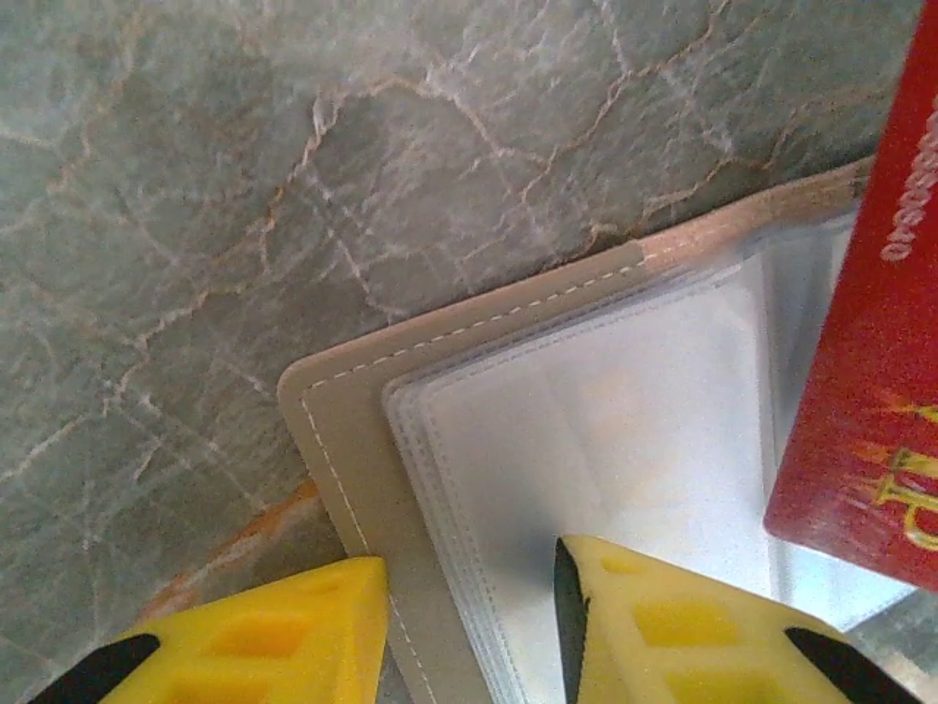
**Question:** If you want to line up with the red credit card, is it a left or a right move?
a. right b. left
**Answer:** a.

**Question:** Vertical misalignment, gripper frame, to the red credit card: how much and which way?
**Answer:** 1.5 centimeters up

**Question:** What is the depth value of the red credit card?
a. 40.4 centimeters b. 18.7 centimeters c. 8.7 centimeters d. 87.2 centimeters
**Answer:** c.

